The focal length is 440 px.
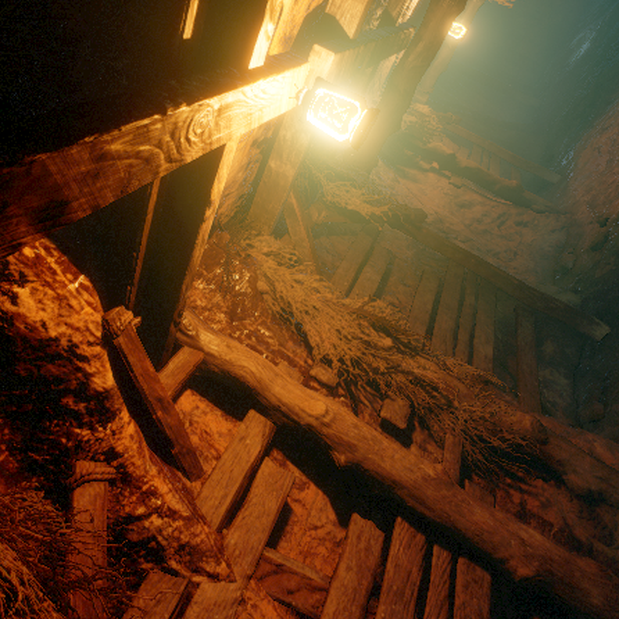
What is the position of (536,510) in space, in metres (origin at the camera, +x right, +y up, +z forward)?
(1.93, -1.70, 4.33)

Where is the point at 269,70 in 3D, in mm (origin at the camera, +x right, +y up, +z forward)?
(-193, 1161, 2020)

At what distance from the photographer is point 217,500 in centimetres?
298

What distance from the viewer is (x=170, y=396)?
3.11 metres

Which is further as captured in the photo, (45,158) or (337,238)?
(337,238)

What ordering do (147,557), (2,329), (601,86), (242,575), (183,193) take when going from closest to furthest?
(2,329) → (183,193) → (147,557) → (242,575) → (601,86)

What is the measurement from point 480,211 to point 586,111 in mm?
5776

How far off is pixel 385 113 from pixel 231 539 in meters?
5.06

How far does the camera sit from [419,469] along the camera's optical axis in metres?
3.47

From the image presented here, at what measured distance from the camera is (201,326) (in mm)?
3520

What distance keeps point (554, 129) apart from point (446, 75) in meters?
5.55

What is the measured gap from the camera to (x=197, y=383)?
146 inches

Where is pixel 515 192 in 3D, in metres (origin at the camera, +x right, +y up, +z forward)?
(4.02, 2.36, 9.02)

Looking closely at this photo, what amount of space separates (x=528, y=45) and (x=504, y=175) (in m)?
12.9

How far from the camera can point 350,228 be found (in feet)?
22.2

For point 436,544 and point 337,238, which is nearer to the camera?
point 436,544

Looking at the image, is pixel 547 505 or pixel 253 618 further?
pixel 547 505

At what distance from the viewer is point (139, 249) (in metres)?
2.26

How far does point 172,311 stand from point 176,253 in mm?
478

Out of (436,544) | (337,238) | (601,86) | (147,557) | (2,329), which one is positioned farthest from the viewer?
(601,86)

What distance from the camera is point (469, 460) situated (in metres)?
4.27

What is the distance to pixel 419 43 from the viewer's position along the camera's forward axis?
507cm

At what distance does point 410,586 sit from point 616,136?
9.55 metres
